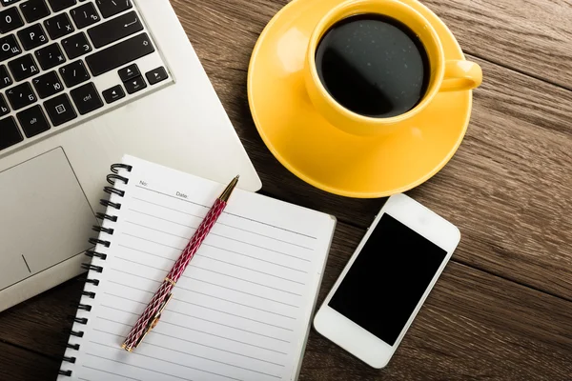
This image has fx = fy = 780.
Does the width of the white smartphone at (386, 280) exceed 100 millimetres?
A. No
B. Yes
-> A
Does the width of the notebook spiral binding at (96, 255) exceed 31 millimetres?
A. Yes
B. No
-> B
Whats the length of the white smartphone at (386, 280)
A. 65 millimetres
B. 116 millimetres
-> B
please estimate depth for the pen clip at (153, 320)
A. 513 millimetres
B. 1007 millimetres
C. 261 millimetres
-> A
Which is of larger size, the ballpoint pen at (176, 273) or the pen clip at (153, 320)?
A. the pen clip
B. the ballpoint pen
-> B
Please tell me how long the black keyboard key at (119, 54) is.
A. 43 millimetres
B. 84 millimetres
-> A
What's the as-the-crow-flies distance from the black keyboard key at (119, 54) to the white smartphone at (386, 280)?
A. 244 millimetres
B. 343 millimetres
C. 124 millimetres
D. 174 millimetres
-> A
